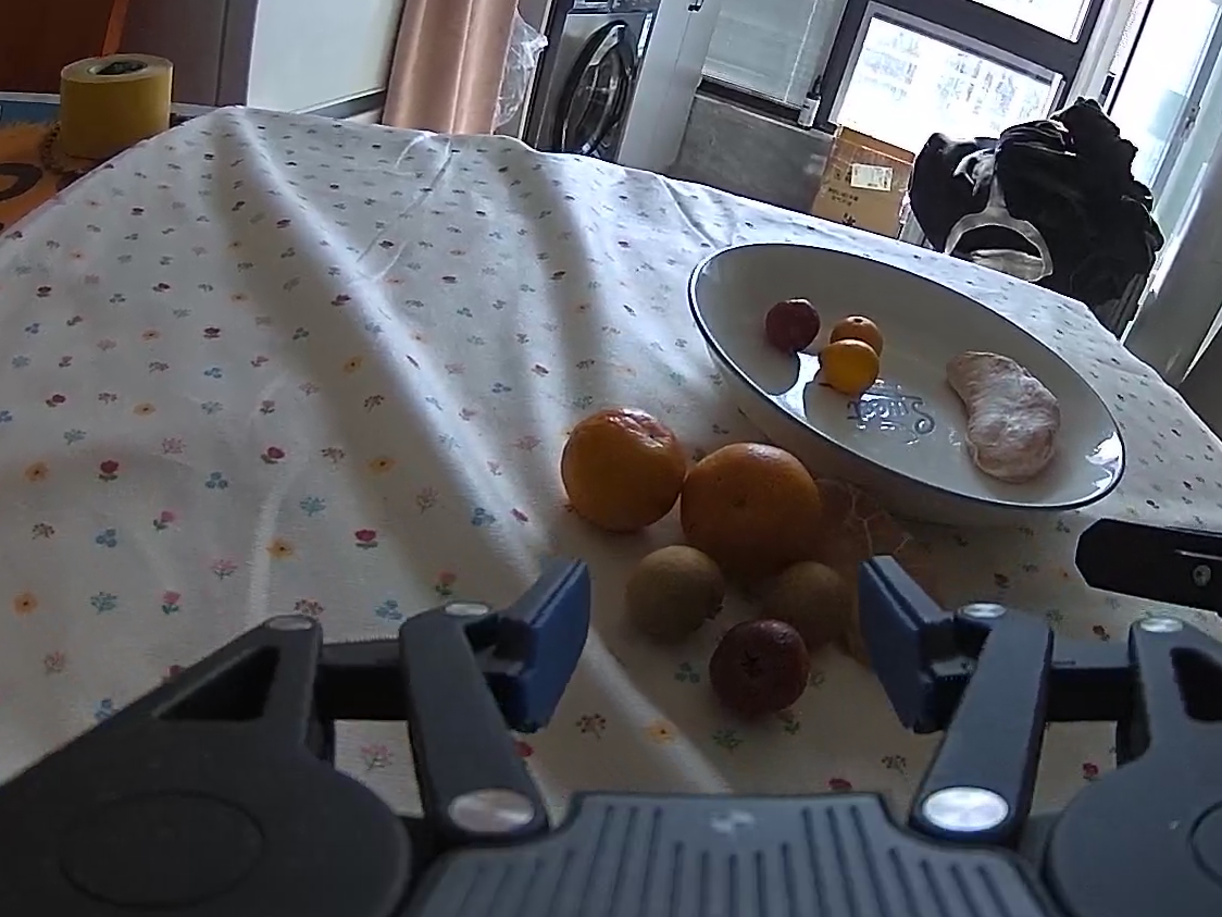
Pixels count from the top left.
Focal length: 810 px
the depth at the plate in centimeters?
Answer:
34.9 centimetres
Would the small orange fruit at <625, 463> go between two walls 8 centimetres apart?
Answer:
yes
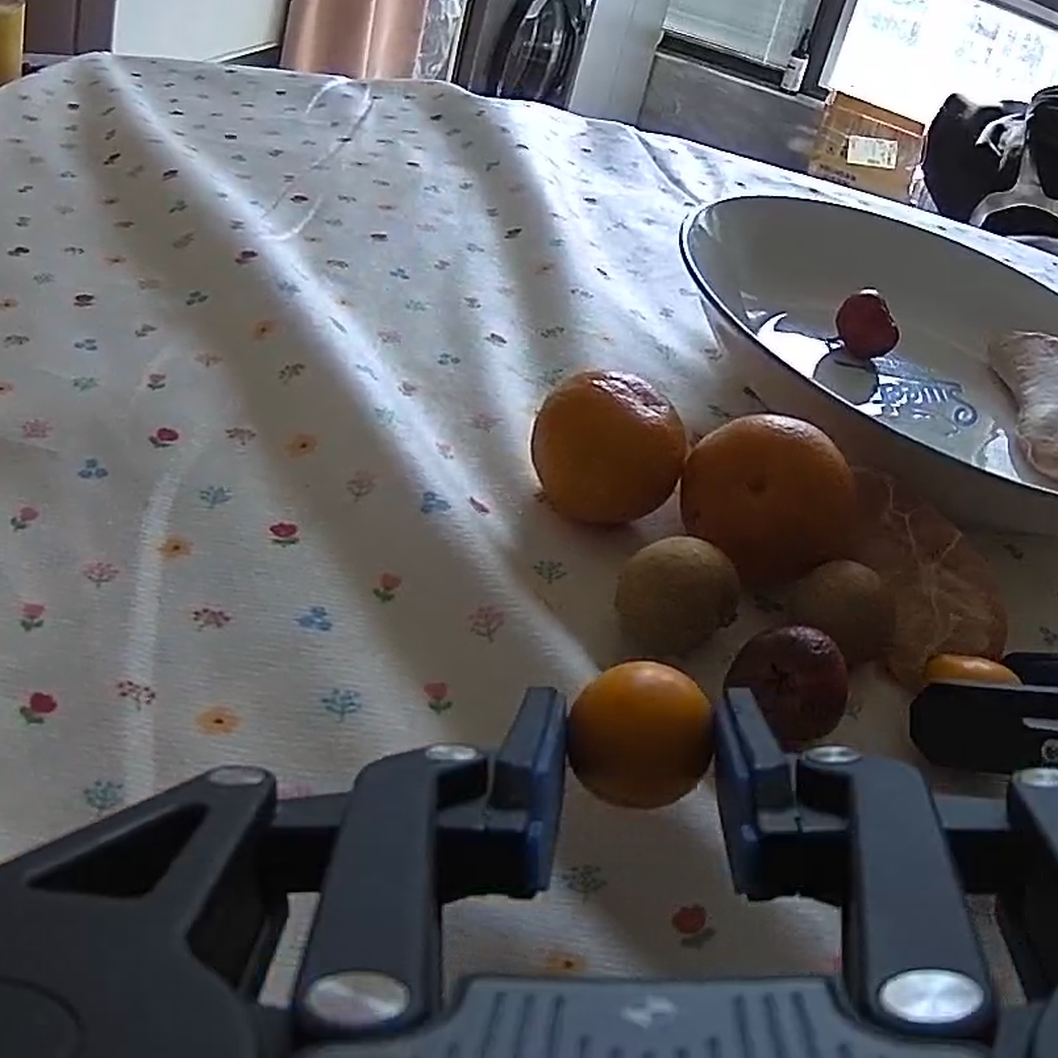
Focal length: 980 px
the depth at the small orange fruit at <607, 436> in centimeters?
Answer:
23.7 centimetres
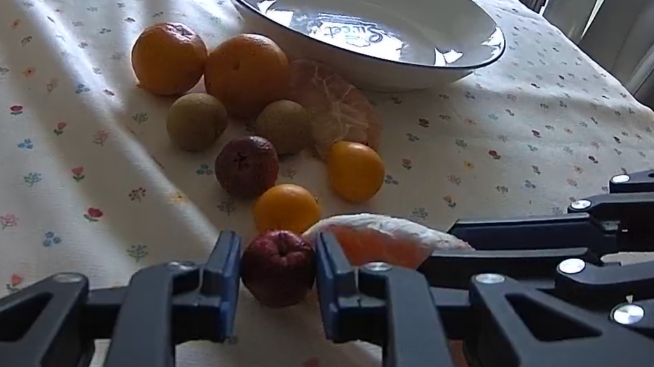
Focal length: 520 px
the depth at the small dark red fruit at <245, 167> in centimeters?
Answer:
21.0 centimetres
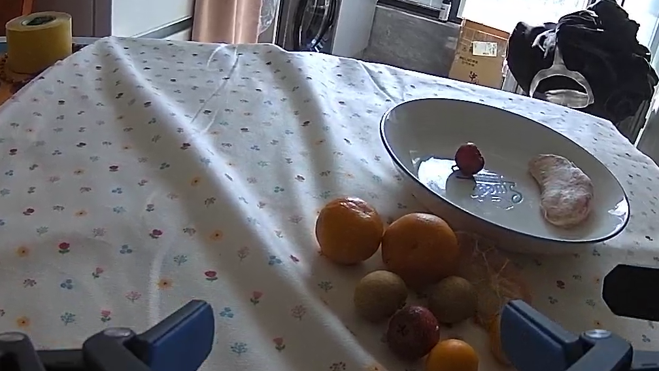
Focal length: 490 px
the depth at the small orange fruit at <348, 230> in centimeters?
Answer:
27.2 centimetres
